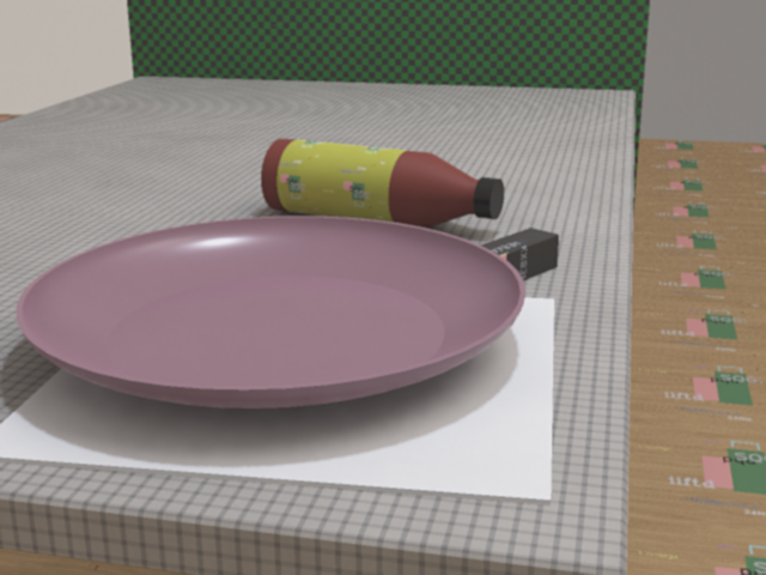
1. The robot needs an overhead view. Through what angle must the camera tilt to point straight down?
Around 70°
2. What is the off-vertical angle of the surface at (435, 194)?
Around 10°
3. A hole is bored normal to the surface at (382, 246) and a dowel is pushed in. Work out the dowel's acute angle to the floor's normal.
Around 35°
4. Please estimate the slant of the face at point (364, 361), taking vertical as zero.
Around 90°
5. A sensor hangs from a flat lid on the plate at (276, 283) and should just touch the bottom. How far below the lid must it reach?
Around 0.027 m
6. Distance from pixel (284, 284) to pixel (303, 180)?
Around 0.165 m
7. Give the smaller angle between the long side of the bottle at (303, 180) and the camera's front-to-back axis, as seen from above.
Around 64°
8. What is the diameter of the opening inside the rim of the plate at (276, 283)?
Around 0.263 m
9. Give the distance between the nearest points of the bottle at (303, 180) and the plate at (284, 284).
Around 0.078 m
